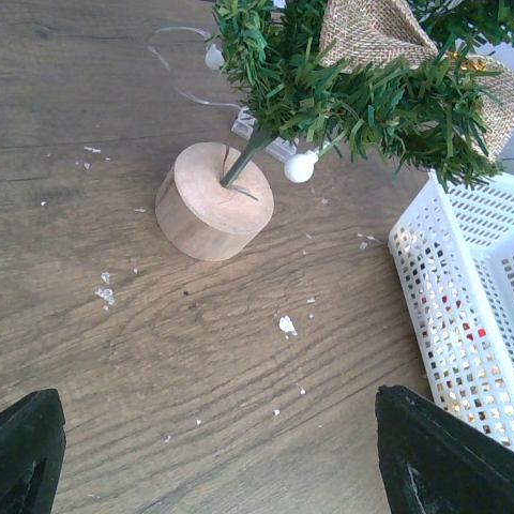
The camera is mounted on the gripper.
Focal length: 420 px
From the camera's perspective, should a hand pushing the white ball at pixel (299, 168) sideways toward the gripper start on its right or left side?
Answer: right
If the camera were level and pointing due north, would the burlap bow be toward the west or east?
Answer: east
